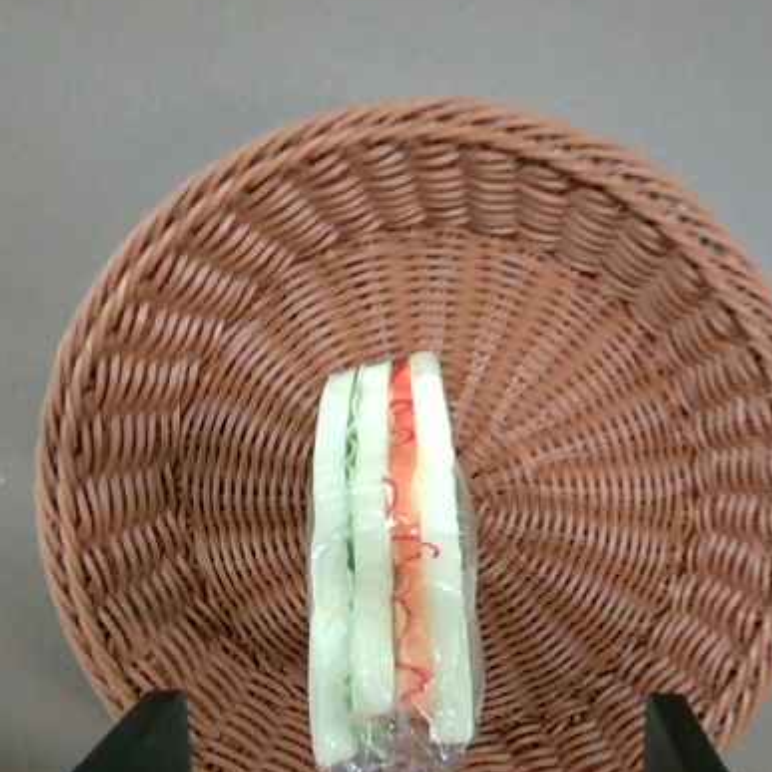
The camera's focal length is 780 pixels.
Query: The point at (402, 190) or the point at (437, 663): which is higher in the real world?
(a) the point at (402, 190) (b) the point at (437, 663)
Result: (b)
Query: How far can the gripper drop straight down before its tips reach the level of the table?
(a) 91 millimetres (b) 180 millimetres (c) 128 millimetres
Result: (b)
